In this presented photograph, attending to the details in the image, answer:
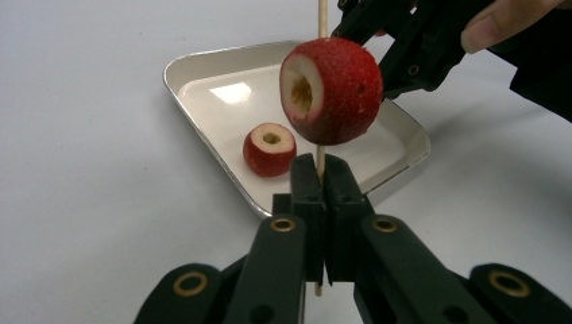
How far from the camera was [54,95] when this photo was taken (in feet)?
0.579

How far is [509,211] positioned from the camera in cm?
20.8

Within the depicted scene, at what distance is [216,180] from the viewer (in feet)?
0.541

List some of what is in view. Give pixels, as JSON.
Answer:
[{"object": "thin wooden skewer", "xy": [323, 14]}, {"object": "cored red fruit", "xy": [331, 92]}]

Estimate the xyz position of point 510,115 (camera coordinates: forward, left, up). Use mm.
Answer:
(309, -239, 50)

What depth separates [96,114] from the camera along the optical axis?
175 millimetres

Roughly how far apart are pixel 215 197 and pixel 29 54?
0.166 metres

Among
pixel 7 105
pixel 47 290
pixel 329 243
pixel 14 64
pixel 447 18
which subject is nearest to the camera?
pixel 329 243

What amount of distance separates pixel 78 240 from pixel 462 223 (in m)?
0.214

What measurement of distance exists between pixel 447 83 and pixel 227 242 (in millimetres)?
306

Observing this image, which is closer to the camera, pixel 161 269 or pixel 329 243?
pixel 329 243

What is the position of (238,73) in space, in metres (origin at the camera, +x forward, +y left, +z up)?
(0.234, 0.039, 0.071)

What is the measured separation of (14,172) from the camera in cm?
13.9

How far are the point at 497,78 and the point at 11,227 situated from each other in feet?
1.559

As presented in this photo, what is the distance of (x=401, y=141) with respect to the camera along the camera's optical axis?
226 millimetres

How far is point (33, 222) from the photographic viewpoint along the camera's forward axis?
5.00 inches

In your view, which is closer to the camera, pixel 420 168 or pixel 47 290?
pixel 47 290

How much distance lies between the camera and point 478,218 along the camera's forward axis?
19.7 cm
